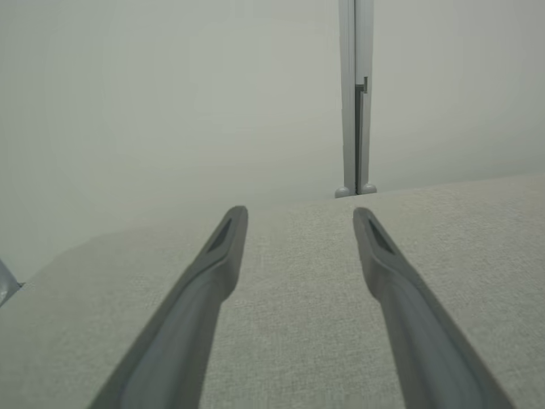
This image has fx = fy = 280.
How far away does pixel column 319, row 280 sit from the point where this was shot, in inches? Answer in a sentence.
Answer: Pixel column 319, row 280 appears at a camera distance of 10.5 inches.
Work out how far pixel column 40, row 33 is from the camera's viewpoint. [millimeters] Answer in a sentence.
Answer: In this image, the depth of pixel column 40, row 33 is roughly 560 millimeters.
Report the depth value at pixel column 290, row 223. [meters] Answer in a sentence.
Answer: In camera coordinates, pixel column 290, row 223 has a depth of 0.371 meters.
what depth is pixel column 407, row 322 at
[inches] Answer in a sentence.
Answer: The camera is separated from pixel column 407, row 322 by 2.4 inches.
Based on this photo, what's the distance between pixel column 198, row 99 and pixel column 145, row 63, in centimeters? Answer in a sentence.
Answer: The distance separating pixel column 198, row 99 and pixel column 145, row 63 is roughly 11.9 centimeters.
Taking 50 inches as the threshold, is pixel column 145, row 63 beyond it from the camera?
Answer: No
